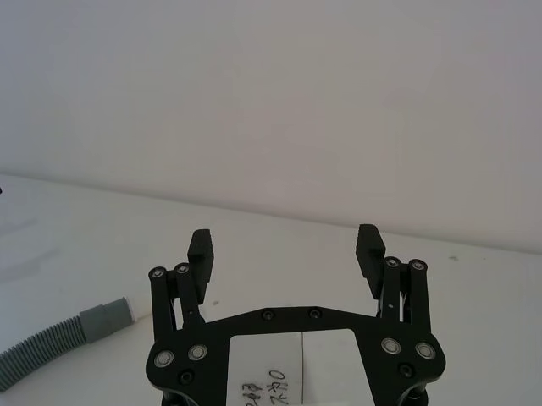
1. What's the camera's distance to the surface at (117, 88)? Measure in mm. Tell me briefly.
The depth of the surface at (117, 88) is 418 millimetres.
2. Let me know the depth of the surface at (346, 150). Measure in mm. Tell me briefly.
The estimated depth of the surface at (346, 150) from the camera is 405 millimetres.
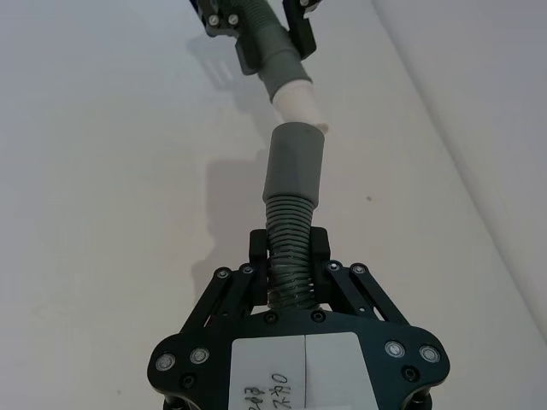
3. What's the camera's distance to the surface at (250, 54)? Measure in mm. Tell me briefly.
The depth of the surface at (250, 54) is 172 millimetres.
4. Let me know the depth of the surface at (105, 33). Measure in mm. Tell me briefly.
The estimated depth of the surface at (105, 33) from the camera is 282 millimetres.
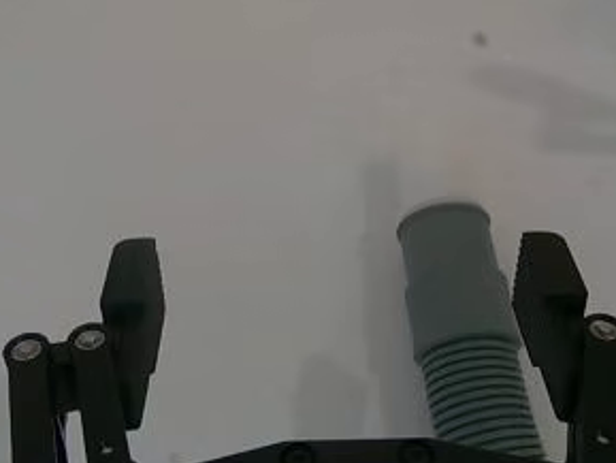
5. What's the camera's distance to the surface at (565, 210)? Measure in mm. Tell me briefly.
The depth of the surface at (565, 210) is 251 millimetres.
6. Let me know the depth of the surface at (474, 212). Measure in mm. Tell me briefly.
The estimated depth of the surface at (474, 212) from the camera is 229 millimetres.
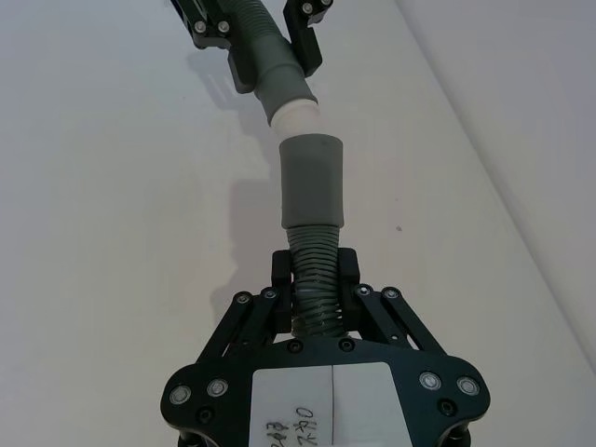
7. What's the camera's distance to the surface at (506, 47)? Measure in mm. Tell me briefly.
The depth of the surface at (506, 47) is 401 millimetres.
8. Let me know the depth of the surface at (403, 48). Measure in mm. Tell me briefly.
The estimated depth of the surface at (403, 48) from the camera is 422 millimetres.
